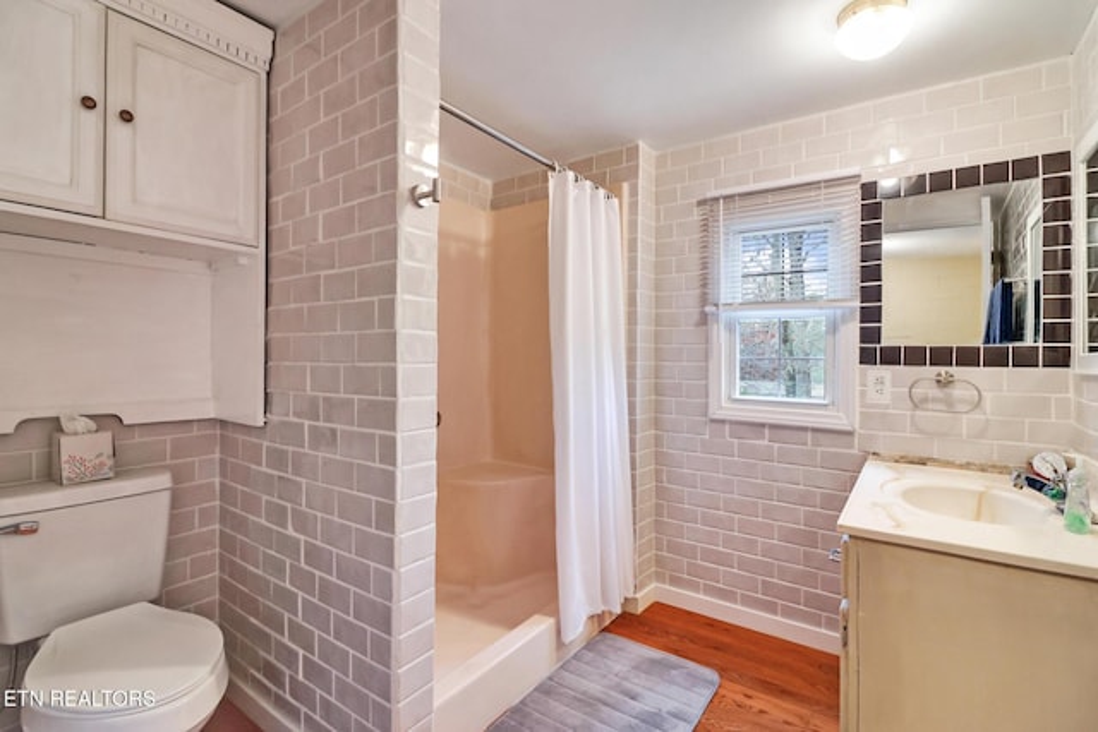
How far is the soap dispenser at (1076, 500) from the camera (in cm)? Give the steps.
Edge pixels: (1078, 466), (1077, 534)
Actual size: about 17.9 cm
Size in the image = sqrt((1078 - 1077)^2 + (534 - 466)^2) = 68 px
Focal length: about 490 px
Distance = focal length * actual size / size in the image = 490 * 17.9 / 68 = 129.0 cm
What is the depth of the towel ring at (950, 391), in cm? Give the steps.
Edge pixels: (907, 389), (983, 394)
Actual size: about 30.2 cm
Size in the image = sqrt((983 - 907)^2 + (394 - 389)^2) = 76 px
Distance = focal length * actual size / size in the image = 490 * 30.2 / 76 = 194.7 cm
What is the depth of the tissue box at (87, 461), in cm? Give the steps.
Edge pixels: (52, 457), (114, 457)
Actual size: about 19.7 cm
Size in the image = 114 - 52 = 62 px
Distance = focal length * actual size / size in the image = 490 * 19.7 / 62 = 155.7 cm
